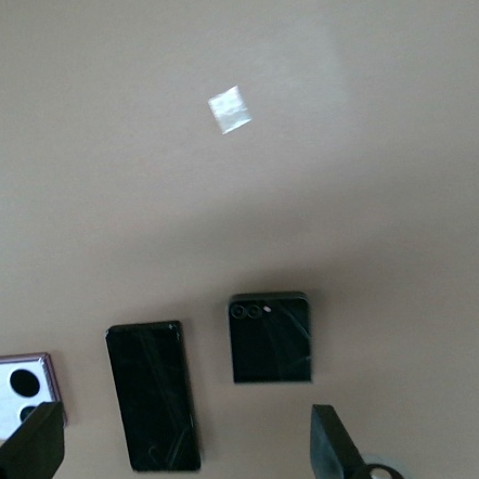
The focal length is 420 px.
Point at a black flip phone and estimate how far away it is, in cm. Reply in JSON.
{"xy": [147, 353], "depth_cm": 39.2}
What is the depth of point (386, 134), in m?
0.332
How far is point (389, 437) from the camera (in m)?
0.394
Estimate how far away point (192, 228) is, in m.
0.369
